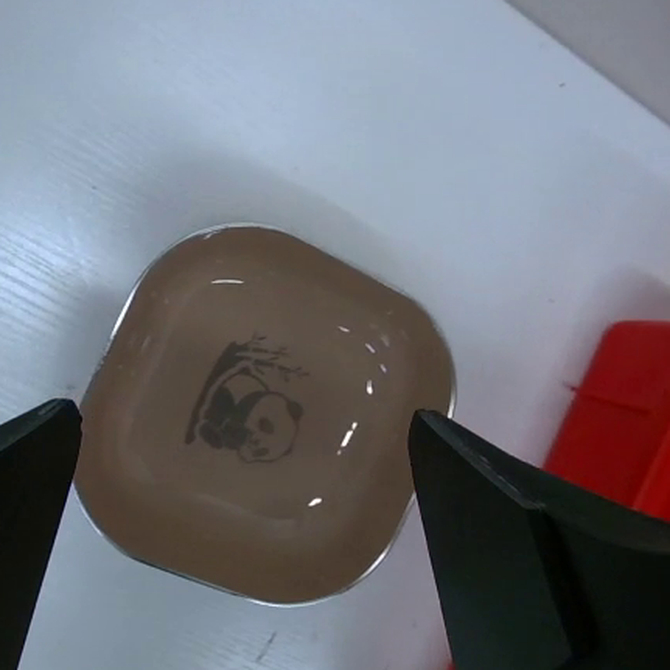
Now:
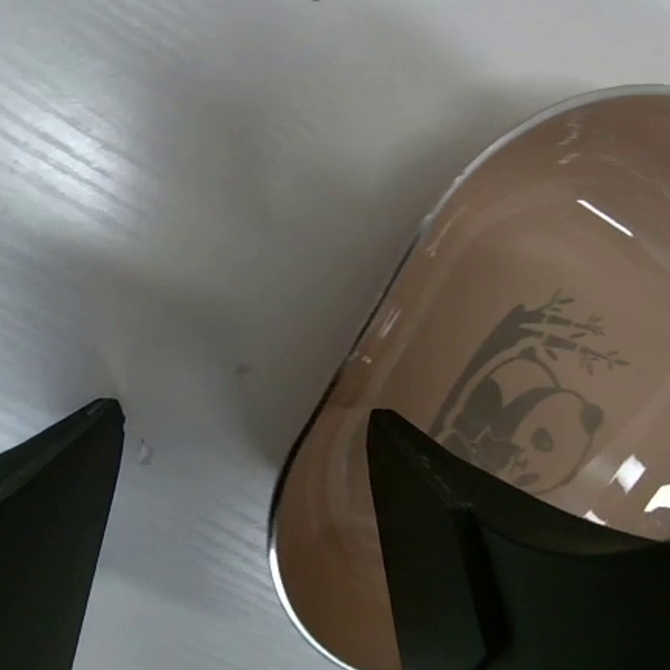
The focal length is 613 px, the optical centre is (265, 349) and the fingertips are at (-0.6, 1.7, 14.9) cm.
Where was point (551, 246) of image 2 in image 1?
[240, 306]
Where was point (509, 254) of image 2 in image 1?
[215, 311]
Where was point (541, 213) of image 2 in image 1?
[221, 287]
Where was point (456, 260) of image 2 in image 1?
[180, 312]
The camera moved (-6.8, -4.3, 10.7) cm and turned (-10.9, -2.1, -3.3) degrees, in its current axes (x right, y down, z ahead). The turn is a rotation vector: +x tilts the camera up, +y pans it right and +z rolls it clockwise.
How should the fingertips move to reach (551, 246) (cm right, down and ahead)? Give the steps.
Match in image 1: (240, 306)
Lens distortion: small
Corrected for the turn = (240, 306) rotated by (10.9, 2.1, 3.3) degrees = (268, 185)
Shift in x = 268 - 551 = -283 px
Pixels from centre = 268 - 265 = 3 px
Depth = (focal length * move right - pixels from centre * move ahead) / shift = (613 * (-6.8) - 3 * 10.7) / (-283) = (-4168.4 - 32.1) / (-283) = -4200.5 / (-283) = 14.8 cm
Right of the camera = (x - centre x) * depth / focal length = (551 - 265) * 14.8 / 613 = 6.9 cm
Down from the camera = (y - centre y) * depth / focal length = (246 - 349) * 14.8 / 613 = -2.5 cm
From the fingertips = (right, down, depth) - fingertips = (6.9, -2.5, 14.8) - (-0.6, 1.7, 14.9) = (7.5, -4.2, -0.1) cm
Between the fingers? no
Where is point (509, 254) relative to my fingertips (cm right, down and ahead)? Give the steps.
Match in image 1: (215, 311)
Lens distortion: small
Corrected for the turn = (215, 311) rotated by (10.9, 2.1, 3.3) degrees = (242, 189)
Shift in x = 242 - 509 = -267 px
Pixels from centre = 242 - 265 = -23 px
Depth = (focal length * move right - pixels from centre * move ahead) / shift = (613 * (-6.8) - (-23) * 10.7) / (-267) = (-4168.4 - (-246.1)) / (-267) = -3922.3 / (-267) = 14.7 cm
Right of the camera = (x - centre x) * depth / focal length = (509 - 265) * 14.7 / 613 = 5.9 cm
Down from the camera = (y - centre y) * depth / focal length = (254 - 349) * 14.7 / 613 = -2.3 cm
From the fingertips = (right, down, depth) - fingertips = (5.9, -2.3, 14.7) - (-0.6, 1.7, 14.9) = (6.5, -4.0, -0.2) cm
Between the fingers? no
